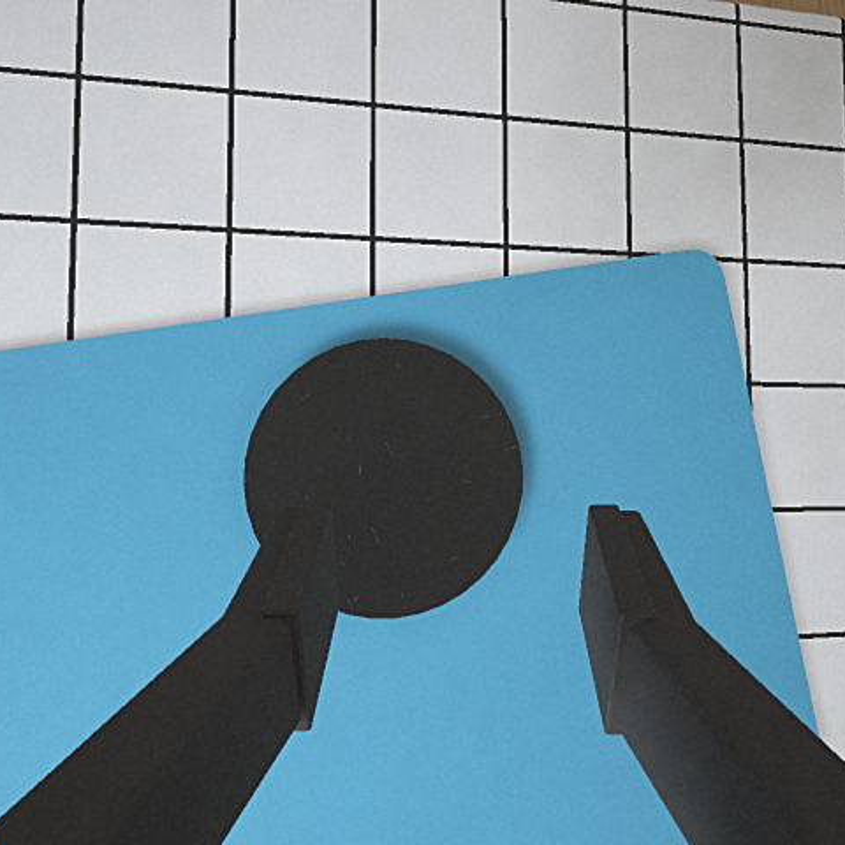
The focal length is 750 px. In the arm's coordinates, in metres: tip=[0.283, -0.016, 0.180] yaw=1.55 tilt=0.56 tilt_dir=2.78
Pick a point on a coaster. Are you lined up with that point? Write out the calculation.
Coaster: at (391, 470)
Spot straight below the gripper: (398, 524)
Offset right in the image ≈ -0.002 m
Offset up in the image ≈ 0.017 m
Image right, in the arm's axes = (cos(yaw), sin(yaw)) = (cos(1.55), sin(1.55)) = (0.021, 1.000)
Image up, in the arm's axes = (-sin(yaw), cos(yaw)) = (-1.000, 0.021)
Move = offset right × image right + offset up × image up = -0.002 × (0.021, 1.000) + 0.017 × (-1.000, 0.021) = (-0.017, -0.002) m
Target = tip + move = (0.283, -0.016) + (-0.017, -0.002) = (0.266, -0.018) m
Distance to move = √((-0.017)² + (-0.002)²) = 0.017 m
Lined up (within 0.02 m)? 0.017 < 0.02, so yes
